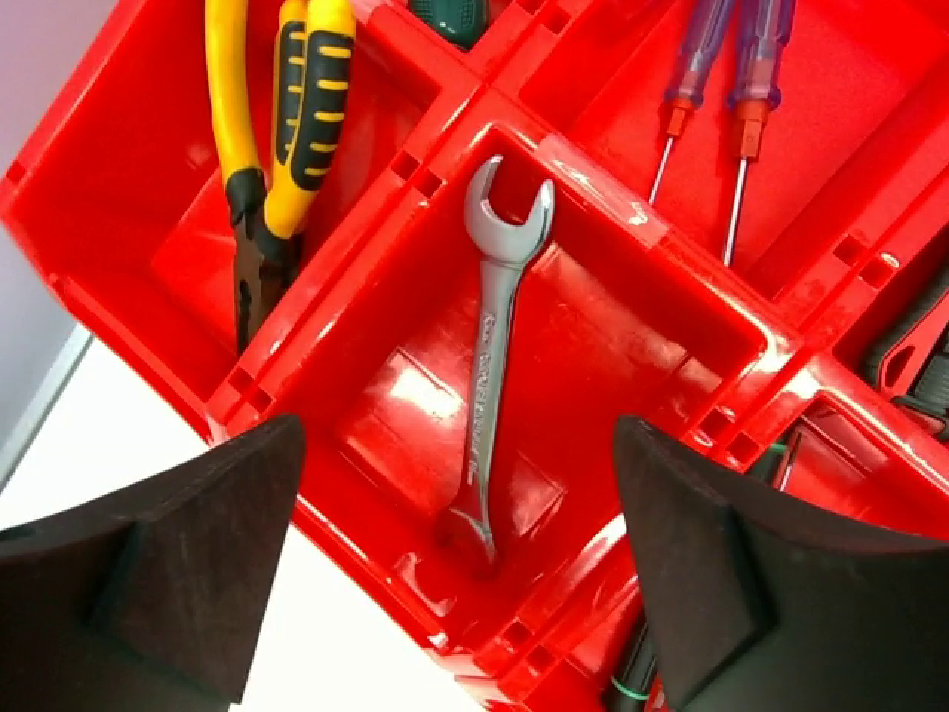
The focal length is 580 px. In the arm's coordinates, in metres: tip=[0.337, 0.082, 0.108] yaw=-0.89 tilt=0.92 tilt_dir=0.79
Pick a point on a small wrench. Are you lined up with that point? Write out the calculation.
Small wrench: pixel (509, 245)
Spot straight below the gripper: (487, 413)
Error right in the image ≈ 0.011 m
Error up in the image ≈ 0.054 m
Image right, in the arm's axes = (cos(yaw), sin(yaw)) = (cos(-0.89), sin(-0.89)) = (0.629, -0.777)
Image up, in the arm's axes = (-sin(yaw), cos(yaw)) = (0.777, 0.629)
Move = error right · image right + error up · image up = 0.011 · (0.629, -0.777) + 0.054 · (0.777, 0.629) = (0.049, 0.025) m
New position = tip + move = (0.337, 0.082) + (0.049, 0.025) = (0.386, 0.107) m
Length of the move = √(0.049² + 0.025²) = 0.055 m
Lined up (within 0.02 m)? 0.055 ≥ 0.02, so no
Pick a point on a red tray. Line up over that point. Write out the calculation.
Red tray: pixel (633, 322)
Spot straight below the gripper: (487, 413)
Error right in the image ≈ 0.057 m
Error up in the image ≈ 0.035 m
Image right, in the arm's axes = (cos(yaw), sin(yaw)) = (cos(-0.89), sin(-0.89)) = (0.629, -0.777)
Image up, in the arm's axes = (-sin(yaw), cos(yaw)) = (0.777, 0.629)
Move = error right · image right + error up · image up = 0.057 · (0.629, -0.777) + 0.035 · (0.777, 0.629) = (0.063, -0.022) m
New position = tip + move = (0.337, 0.082) + (0.063, -0.022) = (0.400, 0.060) m
Length of the move = √(0.063² + (-0.022)²) = 0.067 m
Already lined up (within 0.02 m)? 0.067 ≥ 0.02, so no
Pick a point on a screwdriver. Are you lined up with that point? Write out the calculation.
Screwdriver: pixel (703, 37)
Spot straight below the gripper: (487, 413)
Error right in the image ≈ 0.085 m
Error up in the image ≈ 0.149 m
Image right, in the arm's axes = (cos(yaw), sin(yaw)) = (cos(-0.89), sin(-0.89)) = (0.629, -0.777)
Image up, in the arm's axes = (-sin(yaw), cos(yaw)) = (0.777, 0.629)
Move = error right · image right + error up · image up = 0.085 · (0.629, -0.777) + 0.149 · (0.777, 0.629) = (0.169, 0.028) m
New position = tip + move = (0.337, 0.082) + (0.169, 0.028) = (0.506, 0.110) m
Length of the move = √(0.169² + 0.028²) = 0.171 m
Lined up (within 0.02 m)? 0.171 ≥ 0.02, so no
